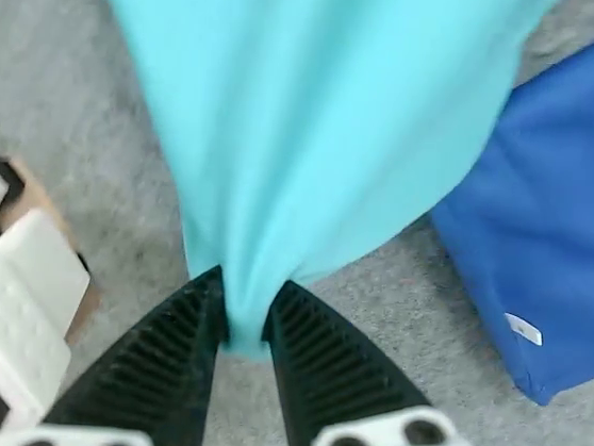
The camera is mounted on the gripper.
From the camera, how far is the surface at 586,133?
That's 22.8 cm.
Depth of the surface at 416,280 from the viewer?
Close to 27.1 cm.
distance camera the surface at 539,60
It's roughly 22.4 cm from the lens.
